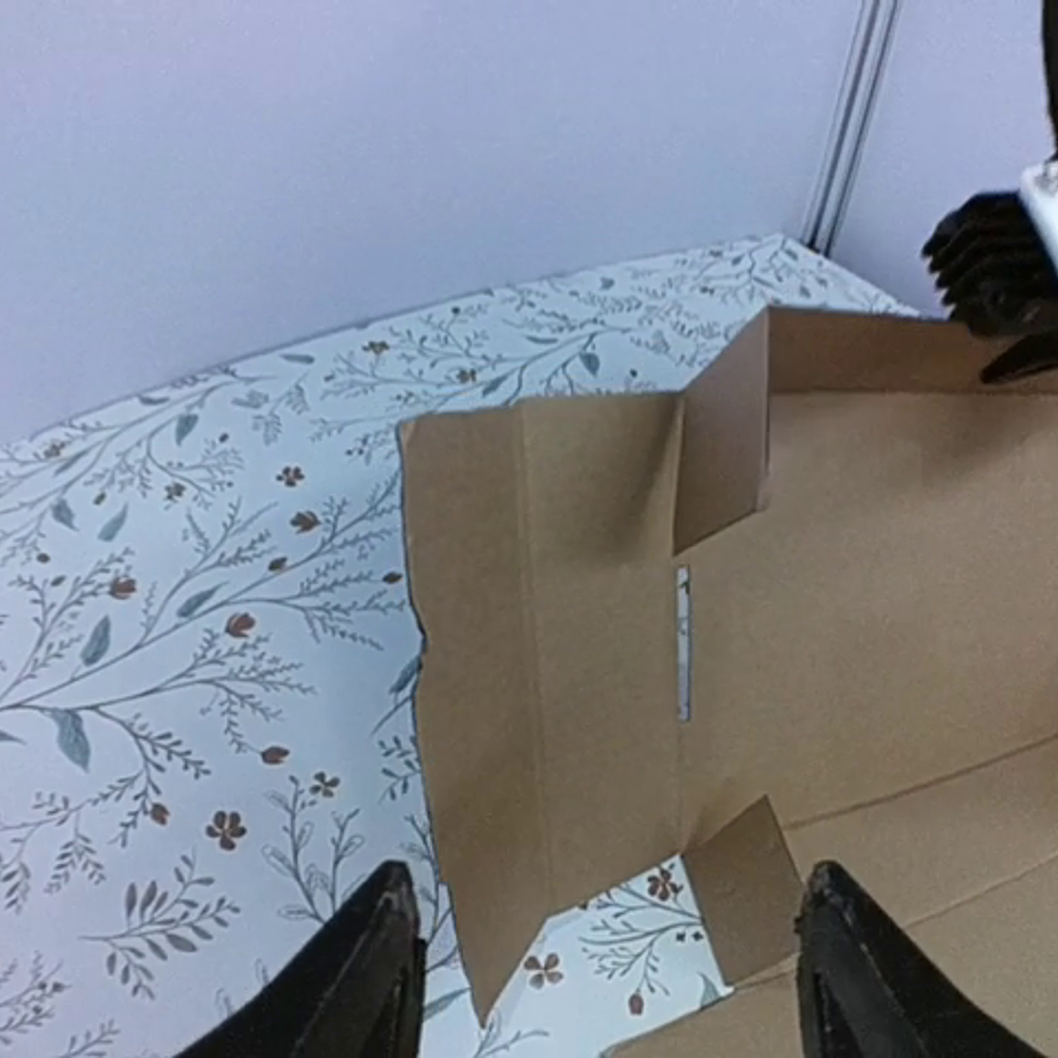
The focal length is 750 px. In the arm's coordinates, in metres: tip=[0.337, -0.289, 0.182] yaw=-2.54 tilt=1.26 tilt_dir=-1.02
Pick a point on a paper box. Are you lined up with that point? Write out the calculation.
Paper box: pixel (946, 567)
Where the gripper would land if lowered straight down: (531, 1049)
Gap right in the picture ≈ 0.162 m
Gap up in the picture ≈ 0.175 m
Picture right, in the arm's axes = (cos(yaw), sin(yaw)) = (cos(-2.54), sin(-2.54)) = (-0.824, -0.566)
Picture up, in the arm's axes = (-sin(yaw), cos(yaw)) = (0.566, -0.824)
Move = gap right × picture right + gap up × picture up = 0.162 × (-0.824, -0.566) + 0.175 × (0.566, -0.824) = (-0.034, -0.236) m
New position = tip + move = (0.337, -0.289) + (-0.034, -0.236) = (0.303, -0.525) m
Length of the move = √((-0.034)² + (-0.236)²) = 0.238 m
Lined up (within 0.02 m)? 0.238 ≥ 0.02, so no
